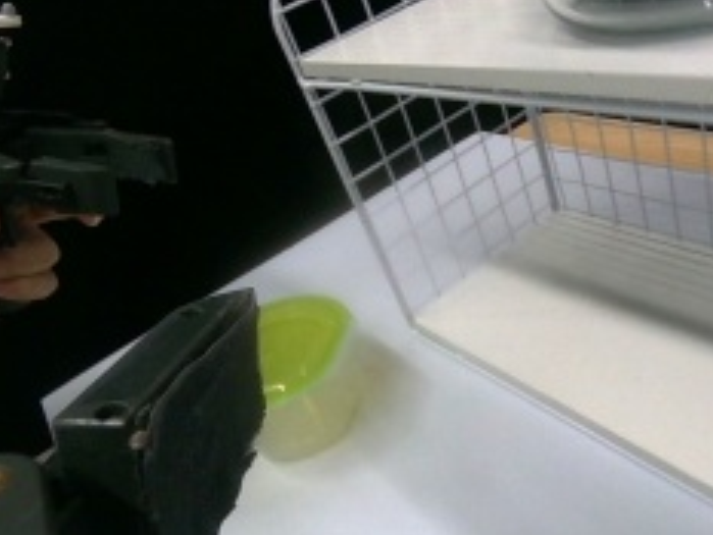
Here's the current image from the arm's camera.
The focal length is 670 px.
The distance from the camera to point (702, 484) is 10.7 inches.
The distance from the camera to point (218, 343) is 3.2 inches.
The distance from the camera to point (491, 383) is 15.5 inches.
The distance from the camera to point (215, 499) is 3.2 inches.
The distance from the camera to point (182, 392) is 2.9 inches.
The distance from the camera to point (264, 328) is 17.1 inches.
